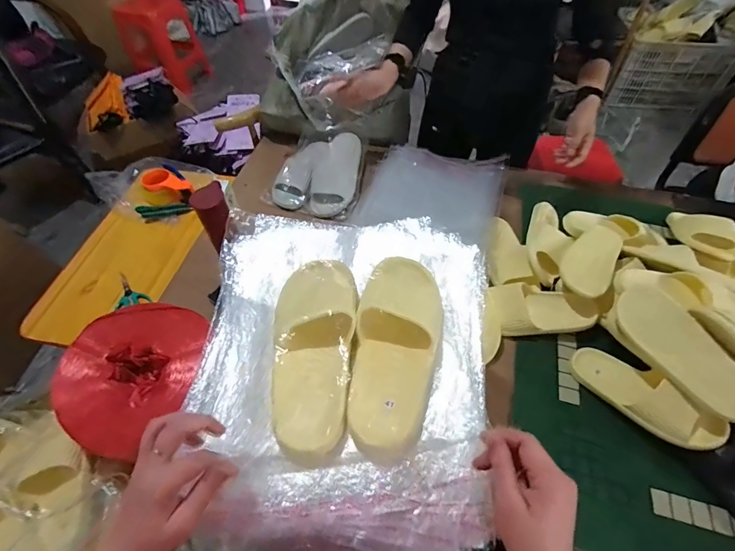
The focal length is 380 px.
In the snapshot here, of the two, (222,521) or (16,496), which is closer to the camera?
(222,521)

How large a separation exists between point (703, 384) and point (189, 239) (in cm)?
116.7

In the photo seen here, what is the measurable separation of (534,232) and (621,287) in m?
0.23

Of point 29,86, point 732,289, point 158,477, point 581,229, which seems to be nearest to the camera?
point 158,477

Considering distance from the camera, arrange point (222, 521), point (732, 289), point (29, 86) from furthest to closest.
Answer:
point (29, 86) > point (732, 289) > point (222, 521)

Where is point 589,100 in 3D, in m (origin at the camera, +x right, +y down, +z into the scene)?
(0.544, -0.430, 0.940)

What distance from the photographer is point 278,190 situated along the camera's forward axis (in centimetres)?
107.2

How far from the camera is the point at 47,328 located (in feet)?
2.87

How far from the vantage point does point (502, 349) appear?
2.701 feet

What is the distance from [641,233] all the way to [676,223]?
10.0 cm

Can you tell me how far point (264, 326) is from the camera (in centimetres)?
52.1

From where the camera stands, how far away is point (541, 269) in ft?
2.88

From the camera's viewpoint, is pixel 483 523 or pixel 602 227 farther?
pixel 602 227

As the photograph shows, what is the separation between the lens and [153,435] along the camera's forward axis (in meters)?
0.35

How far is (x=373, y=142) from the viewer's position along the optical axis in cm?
113.3

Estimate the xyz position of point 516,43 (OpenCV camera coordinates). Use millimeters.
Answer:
(440, -687, 1136)

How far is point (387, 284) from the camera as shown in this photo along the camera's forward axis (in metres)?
0.53

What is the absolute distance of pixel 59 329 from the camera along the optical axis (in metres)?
0.88

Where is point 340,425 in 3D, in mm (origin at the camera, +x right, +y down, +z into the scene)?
(-31, 172, 439)

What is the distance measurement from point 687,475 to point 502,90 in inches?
43.36

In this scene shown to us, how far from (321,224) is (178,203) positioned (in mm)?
624

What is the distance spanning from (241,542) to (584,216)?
1012mm

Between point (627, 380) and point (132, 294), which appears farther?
point (132, 294)
